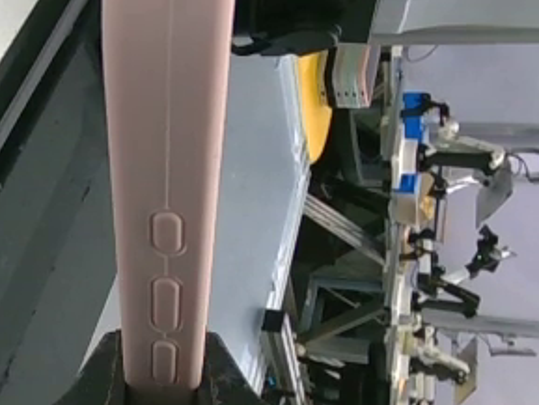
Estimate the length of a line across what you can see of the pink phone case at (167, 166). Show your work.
Real span ≈ 1.2 cm
Edge pixels: (110, 161), (218, 171)
Apparent span = √((218 - 110)² + (171 - 161)²) = 108 px
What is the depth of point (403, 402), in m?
4.032
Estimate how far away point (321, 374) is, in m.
3.692
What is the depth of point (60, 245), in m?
0.393
